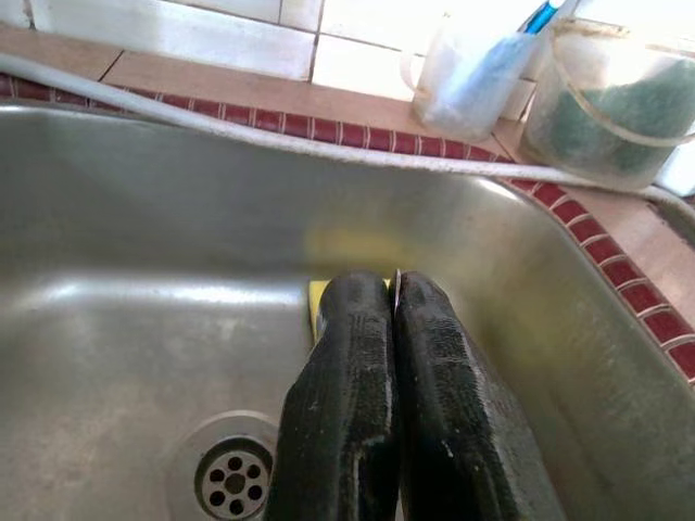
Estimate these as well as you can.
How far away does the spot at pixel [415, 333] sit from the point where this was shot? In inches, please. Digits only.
2.8
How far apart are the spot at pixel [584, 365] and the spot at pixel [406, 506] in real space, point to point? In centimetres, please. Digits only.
23.7
